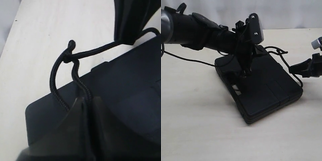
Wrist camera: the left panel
(1) Is the separation between pixel (40,17) and the camera under 70 centimetres?
1) No 2) Yes
Solution: 2)
(2) Guess how far pixel (13,24) is from the lens.
1) 55.2 centimetres 2) 102.2 centimetres 3) 351.1 centimetres 4) 189.5 centimetres
Solution: 1)
(3) Is pixel (104,25) located more distant from the camera compared to pixel (27,15)?
1) Yes 2) No
Solution: 2)
(4) In three-dimensional space, how far apart are pixel (27,15) and pixel (13,130)?
1) 70.8 centimetres 2) 35.7 centimetres 3) 50.3 centimetres
Solution: 2)
(5) how far away is pixel (23,56) from the camera in this shot
1) 78.3 centimetres 2) 137.0 centimetres 3) 44.7 centimetres
Solution: 3)
(6) Pixel (13,130) — depth?
1) 35.2 centimetres 2) 17.2 centimetres
Solution: 1)
